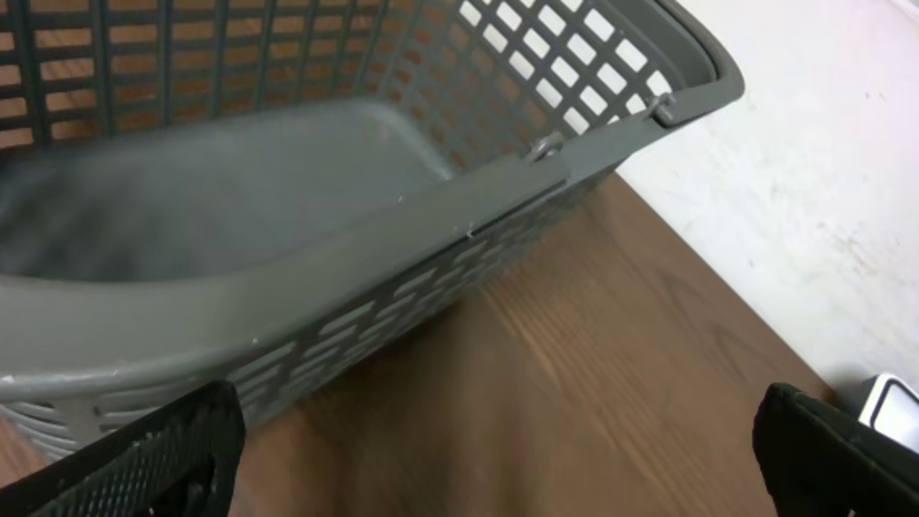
How far away from the viewer does the grey basket at pixel (509, 33) sit, in meters? -> 0.444 m.
up or down in the picture so the gripper points at the grey basket at pixel (509, 33) -> Up.
How far must the arm move sideways so the gripper is aligned with the grey basket at pixel (509, 33), in meters? -> 0.006 m to the right.
